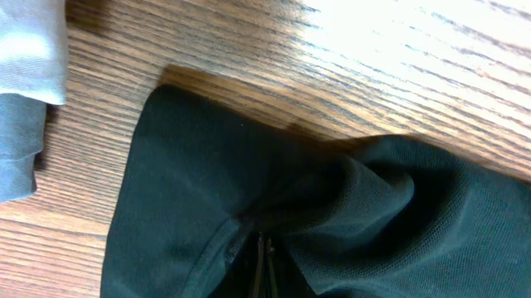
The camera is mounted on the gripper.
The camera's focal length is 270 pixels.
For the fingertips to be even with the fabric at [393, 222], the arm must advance 27 mm.
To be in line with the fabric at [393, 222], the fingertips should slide 60 mm to the right.
